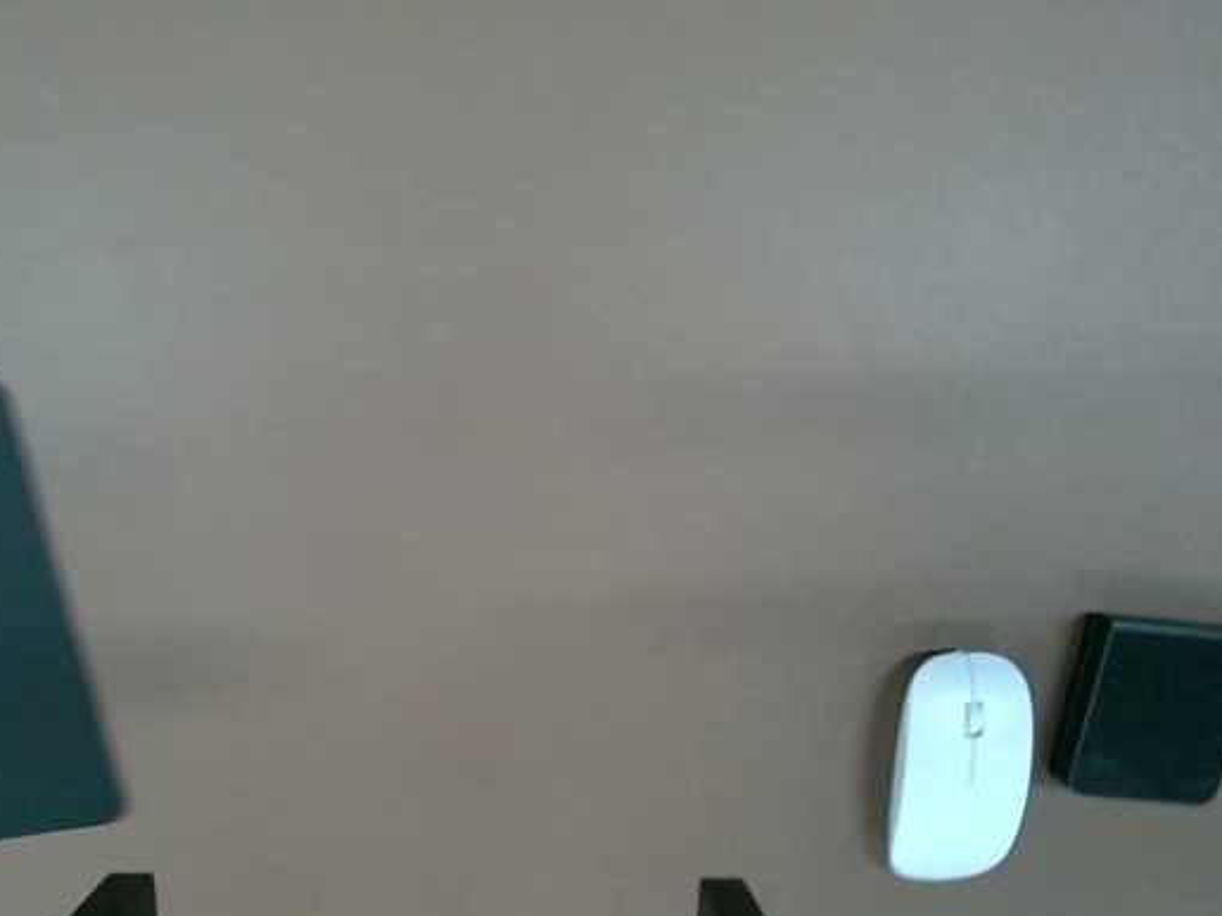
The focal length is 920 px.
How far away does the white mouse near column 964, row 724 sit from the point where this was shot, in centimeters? about 40.0 cm
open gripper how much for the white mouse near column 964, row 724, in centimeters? about 5.8 cm
